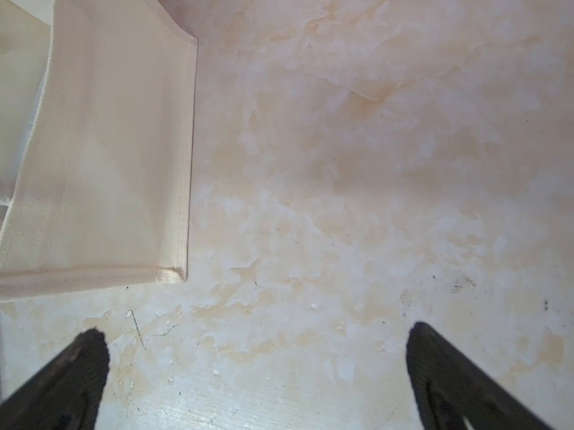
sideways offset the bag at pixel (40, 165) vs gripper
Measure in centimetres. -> left: 12.3
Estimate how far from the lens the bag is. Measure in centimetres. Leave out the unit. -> 17.2
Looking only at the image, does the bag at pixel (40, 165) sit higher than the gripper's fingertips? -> yes
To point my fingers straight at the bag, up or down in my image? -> up
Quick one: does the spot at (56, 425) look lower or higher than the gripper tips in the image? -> lower
